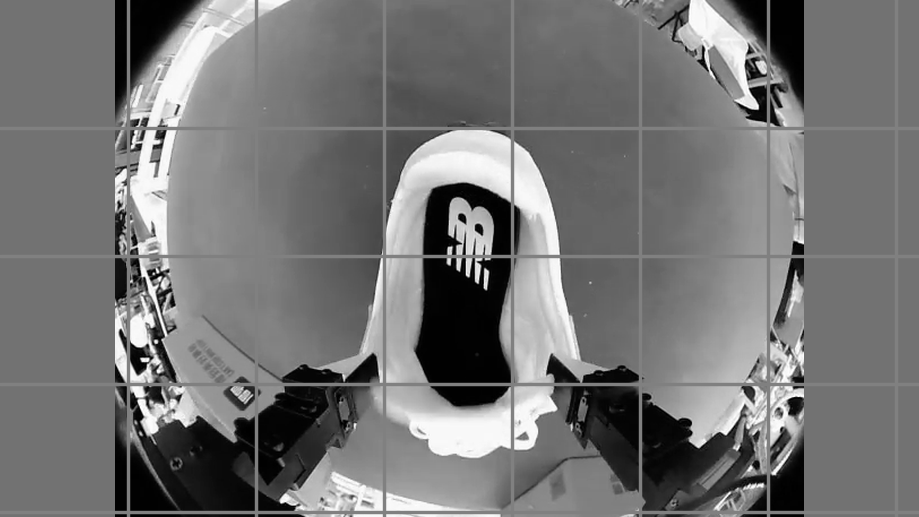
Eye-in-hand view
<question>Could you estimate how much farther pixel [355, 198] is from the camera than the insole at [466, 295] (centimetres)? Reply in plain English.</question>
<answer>Depth-wise, pixel [355, 198] exceeds the insole at [466, 295] by 3.6 cm.</answer>
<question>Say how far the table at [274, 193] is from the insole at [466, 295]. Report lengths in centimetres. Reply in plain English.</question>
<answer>The direct distance between the table at [274, 193] and the insole at [466, 295] works out to 23.8 cm.</answer>
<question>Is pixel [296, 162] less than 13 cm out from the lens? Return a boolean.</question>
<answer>false</answer>
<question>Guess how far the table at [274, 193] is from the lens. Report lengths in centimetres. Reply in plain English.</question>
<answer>The table at [274, 193] has a depth from the camera of 20.1 cm.</answer>
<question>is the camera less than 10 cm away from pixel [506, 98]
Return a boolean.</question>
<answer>false</answer>
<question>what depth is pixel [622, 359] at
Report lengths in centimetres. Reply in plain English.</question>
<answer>The distance between the camera and pixel [622, 359] comes out to 20.5 cm.</answer>
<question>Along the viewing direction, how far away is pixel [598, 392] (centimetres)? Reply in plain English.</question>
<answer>From the viewpoint of this photo, pixel [598, 392] is 5.7 cm away.</answer>
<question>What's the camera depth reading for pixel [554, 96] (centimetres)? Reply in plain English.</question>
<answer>Pixel [554, 96] appears at a camera distance of 15.9 cm.</answer>
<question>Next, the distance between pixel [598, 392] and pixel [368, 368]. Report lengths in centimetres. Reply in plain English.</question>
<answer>Measured point to point, pixel [598, 392] and pixel [368, 368] are 9.2 cm apart.</answer>
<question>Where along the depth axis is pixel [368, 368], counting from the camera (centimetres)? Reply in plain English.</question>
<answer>The range from the camera to pixel [368, 368] is 9.3 cm.</answer>
